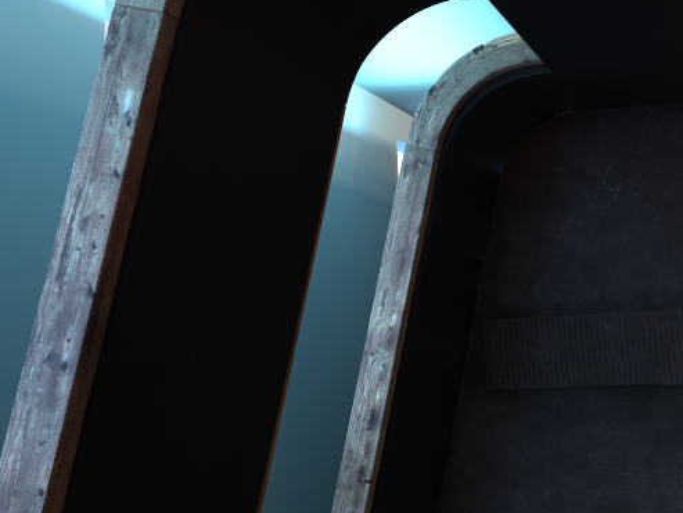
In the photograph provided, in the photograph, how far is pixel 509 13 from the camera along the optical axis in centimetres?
533

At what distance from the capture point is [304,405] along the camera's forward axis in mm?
7961

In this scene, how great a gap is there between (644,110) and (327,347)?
104 inches

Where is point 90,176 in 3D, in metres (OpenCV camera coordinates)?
(-0.75, -0.24, 3.69)

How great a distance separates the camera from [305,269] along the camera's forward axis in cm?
517

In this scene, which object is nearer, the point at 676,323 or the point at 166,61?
the point at 166,61

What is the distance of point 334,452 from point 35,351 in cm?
492

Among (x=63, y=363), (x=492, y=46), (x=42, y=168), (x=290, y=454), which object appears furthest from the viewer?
(x=290, y=454)

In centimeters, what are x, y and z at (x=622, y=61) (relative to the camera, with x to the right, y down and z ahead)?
(152, -103, 646)

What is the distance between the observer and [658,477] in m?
7.93

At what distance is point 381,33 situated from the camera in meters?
5.10

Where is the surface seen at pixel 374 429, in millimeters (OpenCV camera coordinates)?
(178, 894, 6810)

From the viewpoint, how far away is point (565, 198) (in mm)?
8168

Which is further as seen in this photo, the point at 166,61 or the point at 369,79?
the point at 369,79

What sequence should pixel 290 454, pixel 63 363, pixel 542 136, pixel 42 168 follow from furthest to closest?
1. pixel 542 136
2. pixel 290 454
3. pixel 42 168
4. pixel 63 363

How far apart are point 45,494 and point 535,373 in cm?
496

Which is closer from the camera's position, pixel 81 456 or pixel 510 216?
pixel 81 456

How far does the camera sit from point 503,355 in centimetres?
824

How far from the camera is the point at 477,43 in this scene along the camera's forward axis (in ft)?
26.8

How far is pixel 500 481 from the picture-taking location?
8.25 m

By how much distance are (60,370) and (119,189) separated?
21.5 inches

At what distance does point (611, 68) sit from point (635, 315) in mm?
1961

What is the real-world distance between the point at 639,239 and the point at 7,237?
177 inches
